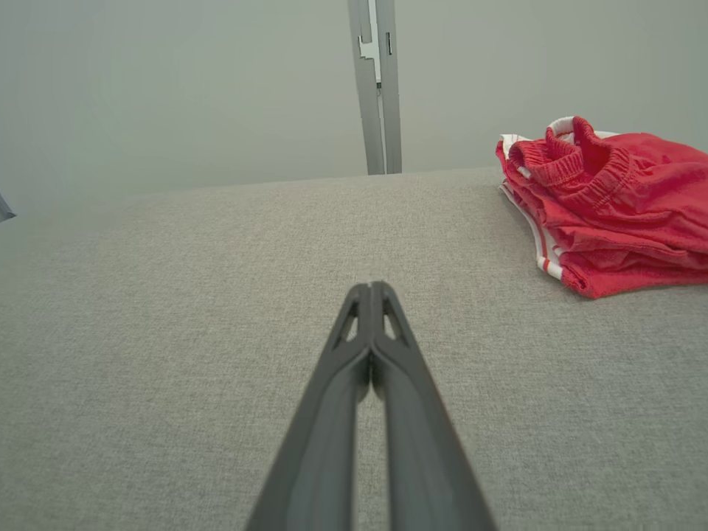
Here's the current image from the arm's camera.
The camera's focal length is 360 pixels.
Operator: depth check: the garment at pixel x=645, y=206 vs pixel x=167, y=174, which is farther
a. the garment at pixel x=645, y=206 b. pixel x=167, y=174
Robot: b
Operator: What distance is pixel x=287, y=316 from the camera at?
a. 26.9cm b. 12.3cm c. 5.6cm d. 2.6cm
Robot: a
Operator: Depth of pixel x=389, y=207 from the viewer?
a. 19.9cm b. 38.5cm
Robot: b
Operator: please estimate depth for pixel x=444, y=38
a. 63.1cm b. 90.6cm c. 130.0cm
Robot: a
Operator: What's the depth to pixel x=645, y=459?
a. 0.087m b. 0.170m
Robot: b
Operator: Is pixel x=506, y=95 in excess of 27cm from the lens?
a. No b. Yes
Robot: b
